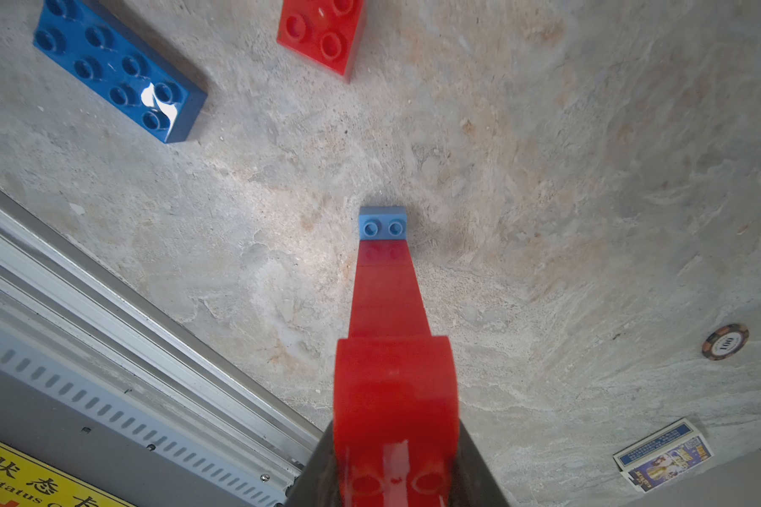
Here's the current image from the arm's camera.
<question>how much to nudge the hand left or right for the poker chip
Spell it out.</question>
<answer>right thirty-two centimetres</answer>
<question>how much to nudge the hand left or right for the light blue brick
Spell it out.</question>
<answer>left one centimetre</answer>
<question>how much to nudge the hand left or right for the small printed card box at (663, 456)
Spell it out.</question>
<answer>right thirty-one centimetres</answer>
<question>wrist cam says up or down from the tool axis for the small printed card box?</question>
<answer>down</answer>
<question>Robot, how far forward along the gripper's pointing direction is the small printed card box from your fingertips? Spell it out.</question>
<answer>fourteen centimetres</answer>
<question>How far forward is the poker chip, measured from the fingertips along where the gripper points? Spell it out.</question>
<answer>sixteen centimetres</answer>
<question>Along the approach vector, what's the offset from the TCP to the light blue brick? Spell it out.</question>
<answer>eleven centimetres</answer>
